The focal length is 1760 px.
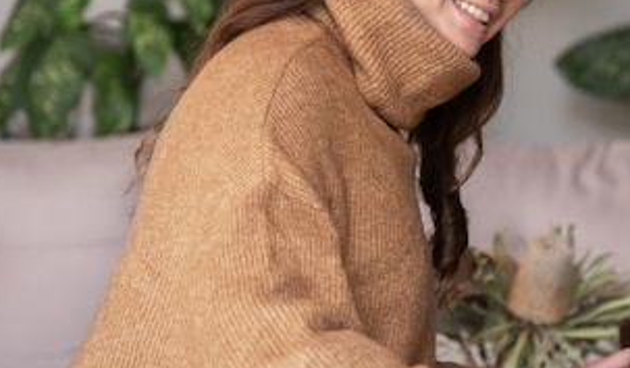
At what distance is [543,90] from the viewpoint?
4.45m

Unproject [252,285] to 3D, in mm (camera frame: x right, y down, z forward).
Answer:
(-47, 77, 1345)

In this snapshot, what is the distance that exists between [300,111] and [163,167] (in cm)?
13

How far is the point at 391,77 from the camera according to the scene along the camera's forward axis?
5.55ft

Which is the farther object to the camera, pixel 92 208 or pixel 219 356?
pixel 92 208

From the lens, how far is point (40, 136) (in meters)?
3.79

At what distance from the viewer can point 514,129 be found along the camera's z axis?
14.7 ft

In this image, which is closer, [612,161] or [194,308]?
[194,308]

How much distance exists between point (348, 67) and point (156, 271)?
0.92 ft

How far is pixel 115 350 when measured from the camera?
1585 millimetres

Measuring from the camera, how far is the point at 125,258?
160 cm

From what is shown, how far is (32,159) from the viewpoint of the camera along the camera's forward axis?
3.32m

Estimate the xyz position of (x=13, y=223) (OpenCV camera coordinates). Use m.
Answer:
(-0.55, 0.07, 3.27)

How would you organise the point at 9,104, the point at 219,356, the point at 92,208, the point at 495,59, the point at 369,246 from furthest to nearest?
the point at 9,104, the point at 92,208, the point at 495,59, the point at 369,246, the point at 219,356

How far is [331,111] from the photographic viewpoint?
1.58m

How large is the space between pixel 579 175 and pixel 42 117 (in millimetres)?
1187

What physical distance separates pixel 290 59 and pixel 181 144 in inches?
4.9

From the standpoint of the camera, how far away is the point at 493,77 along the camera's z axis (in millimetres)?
2003

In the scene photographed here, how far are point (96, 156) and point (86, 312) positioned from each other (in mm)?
293

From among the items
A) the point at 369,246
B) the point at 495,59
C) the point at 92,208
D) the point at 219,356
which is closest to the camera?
the point at 219,356

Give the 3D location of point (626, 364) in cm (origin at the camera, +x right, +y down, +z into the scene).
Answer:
(32, 19, 180)

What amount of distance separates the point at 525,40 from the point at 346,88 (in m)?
2.84

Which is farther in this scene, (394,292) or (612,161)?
(612,161)
